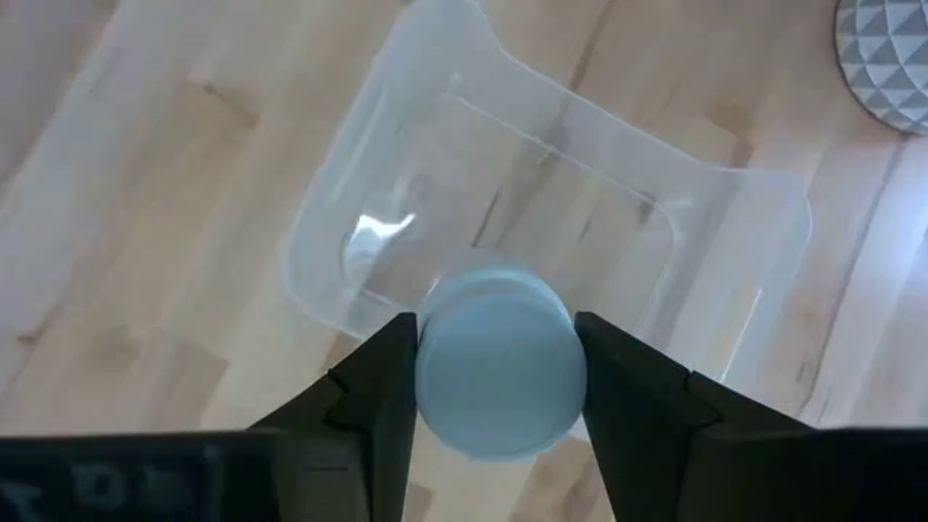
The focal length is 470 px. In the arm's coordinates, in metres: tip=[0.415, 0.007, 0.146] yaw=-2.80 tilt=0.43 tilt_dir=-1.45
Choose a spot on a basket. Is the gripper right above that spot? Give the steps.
Basket: pixel (564, 203)
Where the gripper would land: (505, 340)
Error right in the image ≈ 0.065 m
Error up in the image ≈ 0.061 m
Image right, in the arm's axes = (cos(yaw), sin(yaw)) = (cos(-2.80), sin(-2.80)) = (-0.942, -0.335)
Image up, in the arm's axes = (-sin(yaw), cos(yaw)) = (0.335, -0.942)
Move = error right × image right + error up × image up = 0.065 × (-0.942, -0.335) + 0.061 × (0.335, -0.942) = (-0.041, -0.079) m
Goal = tip + move = (0.415, 0.007) + (-0.041, -0.079) = (0.374, -0.072) m
Distance to move = √((-0.041)² + (-0.079)²) = 0.089 m
Lined up (within 0.02 m)? 0.089 ≥ 0.02, so no
